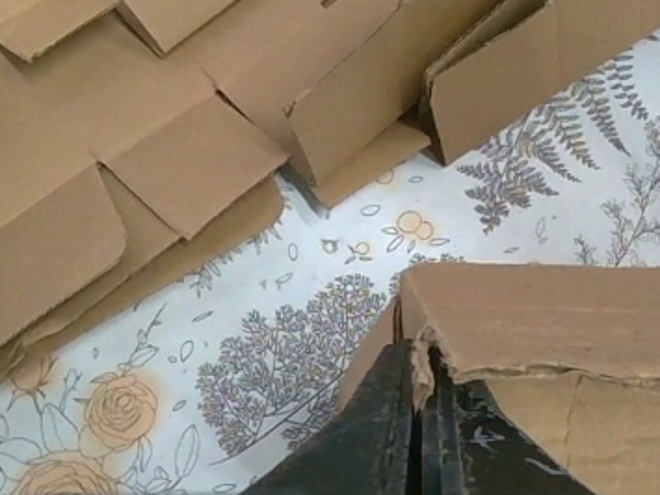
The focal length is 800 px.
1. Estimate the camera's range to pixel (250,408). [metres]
approx. 0.330 m
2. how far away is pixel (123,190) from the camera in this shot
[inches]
approx. 13.3 in
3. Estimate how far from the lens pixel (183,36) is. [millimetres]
approx. 355 mm
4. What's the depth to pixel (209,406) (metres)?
approx. 0.329 m
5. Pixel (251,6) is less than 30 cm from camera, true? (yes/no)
no
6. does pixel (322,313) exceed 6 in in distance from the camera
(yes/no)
yes
